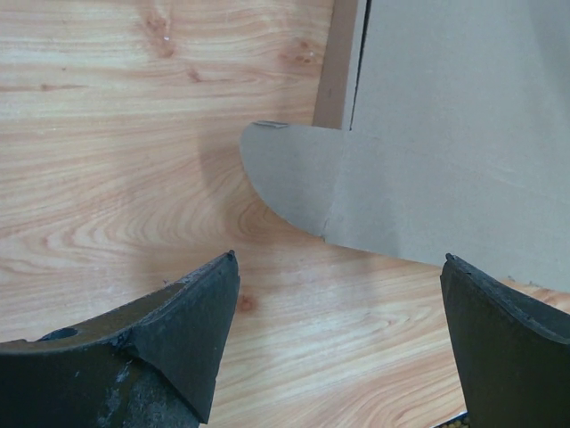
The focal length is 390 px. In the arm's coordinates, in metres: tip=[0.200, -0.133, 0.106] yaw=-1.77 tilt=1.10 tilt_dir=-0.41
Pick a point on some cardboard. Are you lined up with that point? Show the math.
Cardboard: at (476, 160)
Where the gripper would land if lowered straight down: (279, 269)
Offset right in the image ≈ 0.103 m
Offset up in the image ≈ 0.066 m
Image right, in the arm's axes = (cos(yaw), sin(yaw)) = (cos(-1.77), sin(-1.77)) = (-0.198, -0.980)
Image up, in the arm's axes = (-sin(yaw), cos(yaw)) = (0.980, -0.198)
Move = offset right × image right + offset up × image up = 0.103 × (-0.198, -0.980) + 0.066 × (0.980, -0.198) = (0.044, -0.114) m
New position = tip + move = (0.200, -0.133) + (0.044, -0.114) = (0.244, -0.247) m
Length of the move = √(0.044² + (-0.114)²) = 0.122 m
Lined up (within 0.02 m)? 0.122 ≥ 0.02, so no
